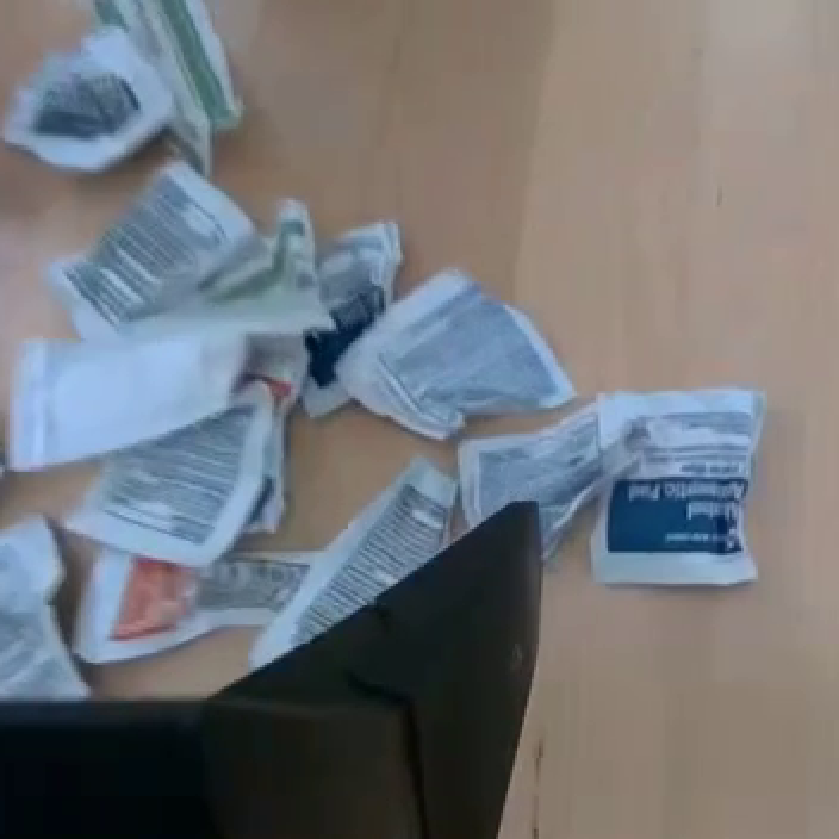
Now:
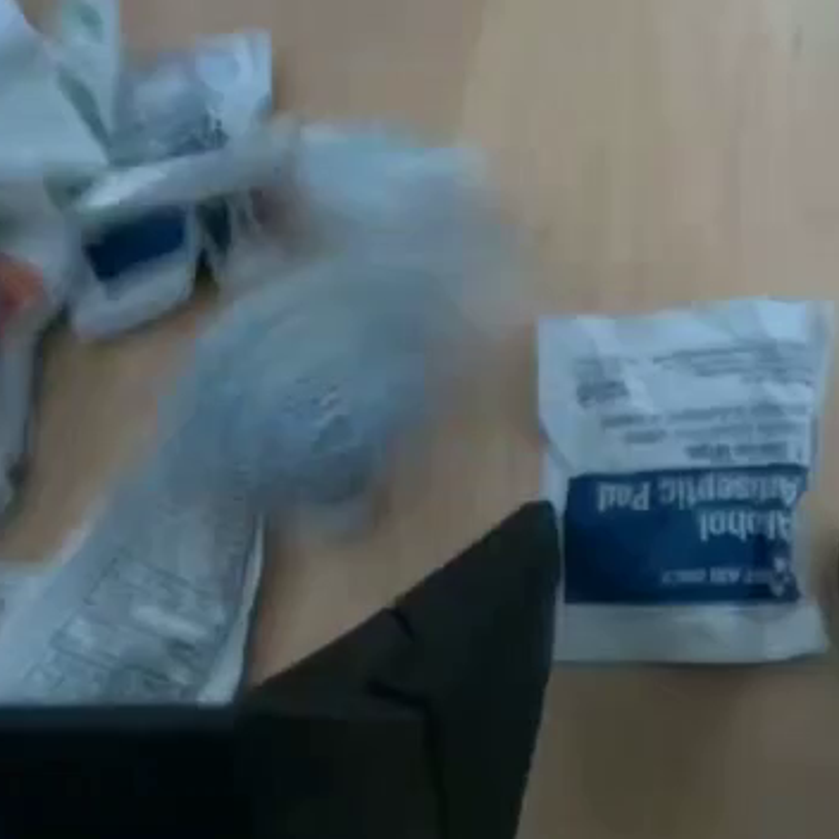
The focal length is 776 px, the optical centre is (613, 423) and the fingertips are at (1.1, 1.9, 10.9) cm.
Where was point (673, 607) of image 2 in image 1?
[670, 554]
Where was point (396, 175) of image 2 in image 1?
[484, 310]
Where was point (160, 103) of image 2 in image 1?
[339, 274]
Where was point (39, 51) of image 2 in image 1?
[267, 248]
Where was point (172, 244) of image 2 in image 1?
[358, 360]
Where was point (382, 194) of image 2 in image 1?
[477, 323]
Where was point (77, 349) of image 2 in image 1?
[308, 423]
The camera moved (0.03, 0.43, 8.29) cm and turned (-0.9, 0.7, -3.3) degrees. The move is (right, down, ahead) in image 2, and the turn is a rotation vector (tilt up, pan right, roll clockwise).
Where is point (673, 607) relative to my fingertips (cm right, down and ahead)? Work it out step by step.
Same point in image 1: (670, 554)
Lens distortion: small
Without the rotation = (670, 554) rotated by (0.9, -0.7, 3.3) degrees = (653, 544)
Parallax in y = 544 − 607 = -63 px
Pixels from centre = 544 − 423 = 121 px
Depth = (focal length × move down − pixels from centre × move ahead) / parallax = (776 × 0.43 − 121 × 8.29) / (-63) = (333.68 − 1003.09) / (-63) = -669.41 / (-63) = 10.6 cm
Right of the camera = (x − centre x) × depth / focal length = (673 − 613) × 10.6 / 776 = 0.8 cm
Down from the camera = (y − centre y) × depth / focal length = (607 − 423) × 10.6 / 776 = 2.5 cm
From the fingertips = (right, down, depth) − fingertips = (0.8, 2.5, 10.6) − (1.1, 1.9, 10.9) = (-0.3, 0.6, -0.3) cm
If I closed now, would that point be between the fingertips? yes
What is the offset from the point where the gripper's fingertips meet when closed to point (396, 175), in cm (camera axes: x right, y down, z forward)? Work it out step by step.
Same point in image 1: (484, 310)
Lens distortion: small
Without the rotation = (484, 310) rotated by (0.9, -0.7, 3.3) degrees = (481, 290)
Parallax in y = 290 − 175 = 115 px
Pixels from centre = 290 − 423 = -133 px
Depth = (focal length × move down − pixels from centre × move ahead) / parallax = (776 × 0.43 − (-133) × 8.29) / 115 = (333.68 − (-1102.57)) / 115 = 1436.25 / 115 = 12.5 cm
Right of the camera = (x − centre x) × depth / focal length = (396 − 613) × 12.5 / 776 = -3.5 cm
Down from the camera = (y − centre y) × depth / focal length = (175 − 423) × 12.5 / 776 = -4.0 cm
From the fingertips = (right, down, depth) − fingertips = (-3.5, -4.0, 12.5) − (1.1, 1.9, 10.9) = (-4.6, -5.9, 1.6) cm
If I closed now, would that point be between the fingertips? no
